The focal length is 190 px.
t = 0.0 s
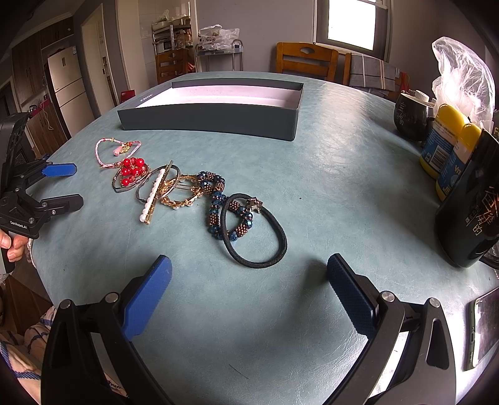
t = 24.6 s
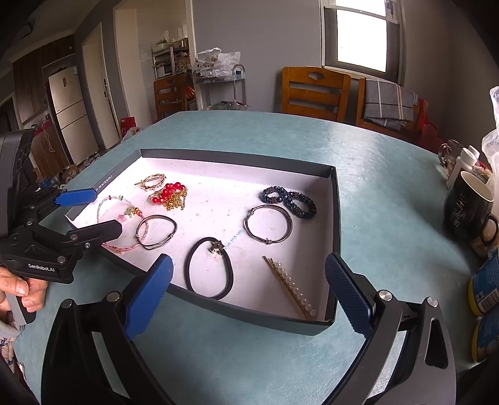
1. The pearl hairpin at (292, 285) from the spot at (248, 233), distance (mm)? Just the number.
67
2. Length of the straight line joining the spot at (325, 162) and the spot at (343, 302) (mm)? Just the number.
254
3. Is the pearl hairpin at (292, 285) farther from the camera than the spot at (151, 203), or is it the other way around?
spot at (151, 203)
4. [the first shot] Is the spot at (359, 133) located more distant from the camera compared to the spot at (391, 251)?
yes
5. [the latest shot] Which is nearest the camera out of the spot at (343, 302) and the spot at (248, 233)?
spot at (343, 302)
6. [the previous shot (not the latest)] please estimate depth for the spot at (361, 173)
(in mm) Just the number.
178
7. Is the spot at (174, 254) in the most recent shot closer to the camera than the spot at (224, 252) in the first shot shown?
no
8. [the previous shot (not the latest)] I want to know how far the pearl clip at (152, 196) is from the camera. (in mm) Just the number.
142
